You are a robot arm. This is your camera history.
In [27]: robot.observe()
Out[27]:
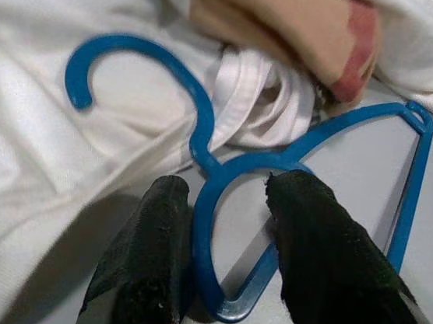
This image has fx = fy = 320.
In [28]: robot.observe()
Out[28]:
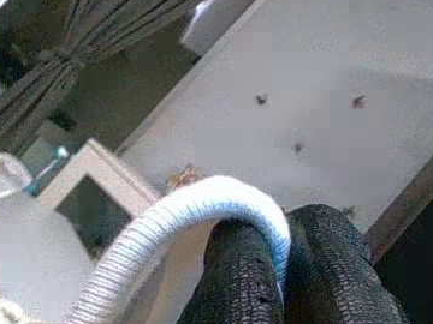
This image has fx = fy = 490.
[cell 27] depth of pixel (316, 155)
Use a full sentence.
From the look of it, pixel (316, 155) is 17 cm from the camera.

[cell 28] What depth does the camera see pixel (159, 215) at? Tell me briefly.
Measured from the camera, pixel (159, 215) is 8 cm away.

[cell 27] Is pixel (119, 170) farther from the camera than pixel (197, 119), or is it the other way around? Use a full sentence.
Of pixel (119, 170) and pixel (197, 119), the one farther from the camera is pixel (197, 119).

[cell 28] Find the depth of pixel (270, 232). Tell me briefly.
Pixel (270, 232) appears at a camera distance of 8 cm.

